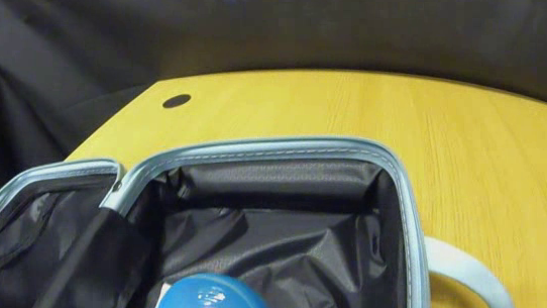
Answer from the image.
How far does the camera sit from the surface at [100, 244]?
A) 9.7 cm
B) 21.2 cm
B
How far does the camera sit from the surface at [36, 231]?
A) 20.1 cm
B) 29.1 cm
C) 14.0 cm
B
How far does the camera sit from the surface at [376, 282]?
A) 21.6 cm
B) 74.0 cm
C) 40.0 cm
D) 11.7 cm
A
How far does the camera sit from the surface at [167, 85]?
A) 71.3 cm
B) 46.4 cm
A
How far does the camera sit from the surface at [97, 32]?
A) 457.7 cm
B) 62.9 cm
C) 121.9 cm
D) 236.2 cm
B
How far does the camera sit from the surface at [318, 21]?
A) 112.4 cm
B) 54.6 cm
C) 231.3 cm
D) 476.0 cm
B
